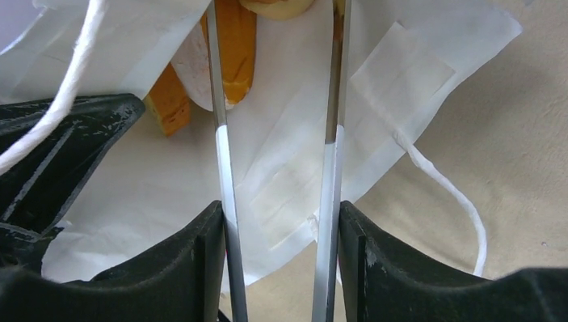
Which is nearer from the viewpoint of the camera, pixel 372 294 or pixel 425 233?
pixel 372 294

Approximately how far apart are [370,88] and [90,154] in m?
0.148

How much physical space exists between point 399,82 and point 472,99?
0.064 m

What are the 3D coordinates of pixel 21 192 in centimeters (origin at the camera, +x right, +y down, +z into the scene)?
(-11.2, 1.4, 14.8)

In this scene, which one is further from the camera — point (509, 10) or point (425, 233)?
point (425, 233)

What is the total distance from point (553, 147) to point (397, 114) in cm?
9.2

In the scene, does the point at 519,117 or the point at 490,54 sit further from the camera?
the point at 519,117

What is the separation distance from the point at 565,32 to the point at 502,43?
66 millimetres

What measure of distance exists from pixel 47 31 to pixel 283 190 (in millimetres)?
161

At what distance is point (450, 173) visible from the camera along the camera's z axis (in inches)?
8.71

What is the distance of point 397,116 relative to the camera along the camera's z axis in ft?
0.587

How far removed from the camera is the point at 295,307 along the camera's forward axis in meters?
0.304

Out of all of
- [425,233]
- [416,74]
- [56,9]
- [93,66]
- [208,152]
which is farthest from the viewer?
[208,152]

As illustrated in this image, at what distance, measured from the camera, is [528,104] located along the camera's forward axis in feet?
0.638

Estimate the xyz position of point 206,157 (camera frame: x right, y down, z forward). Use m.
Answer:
(-0.071, -0.003, 0.322)

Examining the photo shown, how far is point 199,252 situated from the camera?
9.4 cm

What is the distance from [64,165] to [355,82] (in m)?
0.154

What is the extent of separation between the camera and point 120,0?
0.384 feet

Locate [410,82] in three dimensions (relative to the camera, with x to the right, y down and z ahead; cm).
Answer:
(6.3, -3.9, 17.5)

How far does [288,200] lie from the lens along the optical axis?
0.237 m

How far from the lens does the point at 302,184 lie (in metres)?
0.232

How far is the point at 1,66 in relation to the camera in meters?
0.123

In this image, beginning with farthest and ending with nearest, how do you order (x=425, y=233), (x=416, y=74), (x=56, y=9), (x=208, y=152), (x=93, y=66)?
(x=208, y=152), (x=425, y=233), (x=416, y=74), (x=93, y=66), (x=56, y=9)
